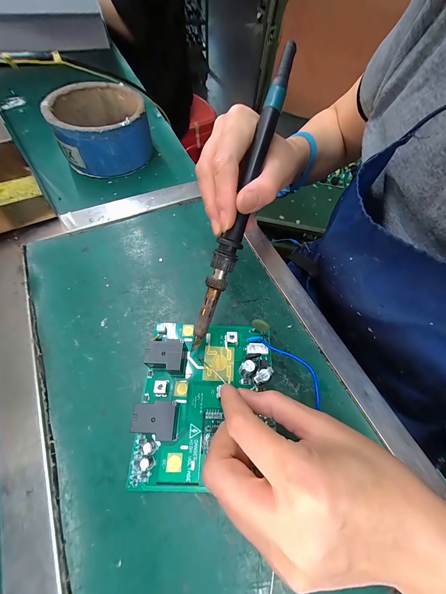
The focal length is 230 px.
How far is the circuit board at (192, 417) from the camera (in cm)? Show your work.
Edges: (191, 324), (191, 491)
Actual span ~ 14.0 cm
Span in pixels = 491 - 324 = 167 px
Distance = focal length * actual span / span in pixels = 230 * 14.0 / 167 = 19.3 cm
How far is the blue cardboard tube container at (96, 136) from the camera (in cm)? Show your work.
Edges: (42, 115), (147, 116)
Actual span ~ 14.4 cm
Span in pixels = sqrt((147 - 42)**2 + (116 - 115)**2) = 105 px
Distance = focal length * actual span / span in pixels = 230 * 14.4 / 105 = 31.5 cm
